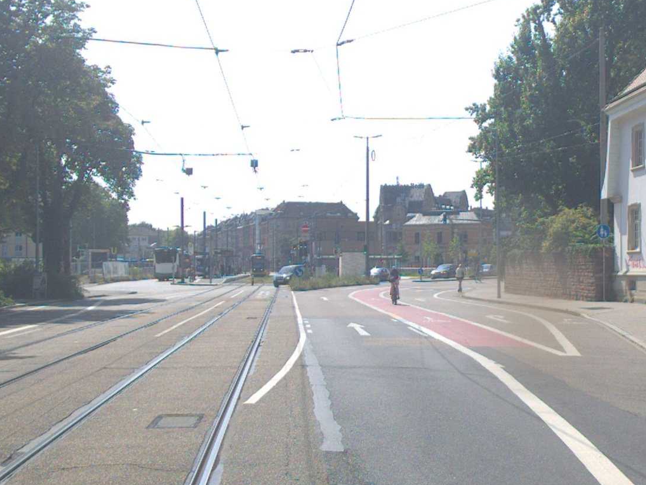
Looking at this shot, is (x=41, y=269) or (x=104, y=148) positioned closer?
(x=41, y=269)

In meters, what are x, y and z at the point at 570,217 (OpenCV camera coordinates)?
(12.16, -1.19, 45.87)

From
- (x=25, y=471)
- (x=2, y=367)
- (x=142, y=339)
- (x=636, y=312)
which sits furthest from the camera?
(x=636, y=312)

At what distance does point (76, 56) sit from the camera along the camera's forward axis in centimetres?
3743

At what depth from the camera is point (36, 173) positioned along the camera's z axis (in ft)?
163

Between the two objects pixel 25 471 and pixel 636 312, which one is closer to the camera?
pixel 25 471

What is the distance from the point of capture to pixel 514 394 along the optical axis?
11.8m

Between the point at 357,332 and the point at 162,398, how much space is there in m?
10.8

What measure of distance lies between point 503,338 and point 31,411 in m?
12.4

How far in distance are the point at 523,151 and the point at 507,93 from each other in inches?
156

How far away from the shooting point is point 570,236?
45406 millimetres

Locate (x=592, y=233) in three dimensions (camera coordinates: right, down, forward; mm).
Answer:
(12929, -458, 44797)

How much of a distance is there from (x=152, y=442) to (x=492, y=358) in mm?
9234

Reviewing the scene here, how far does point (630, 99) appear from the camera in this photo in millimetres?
37504

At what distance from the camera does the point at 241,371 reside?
13.7 metres

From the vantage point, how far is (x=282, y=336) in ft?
67.0

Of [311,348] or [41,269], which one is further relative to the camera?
[41,269]

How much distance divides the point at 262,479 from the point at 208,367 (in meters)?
7.57

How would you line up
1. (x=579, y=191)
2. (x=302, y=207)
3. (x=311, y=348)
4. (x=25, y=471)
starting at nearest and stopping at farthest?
1. (x=25, y=471)
2. (x=311, y=348)
3. (x=579, y=191)
4. (x=302, y=207)

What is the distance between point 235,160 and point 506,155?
19273 mm

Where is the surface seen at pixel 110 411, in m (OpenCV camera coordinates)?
(-2.18, 1.66, 10.04)

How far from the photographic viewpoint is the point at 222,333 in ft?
69.3

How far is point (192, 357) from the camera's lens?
15667 millimetres
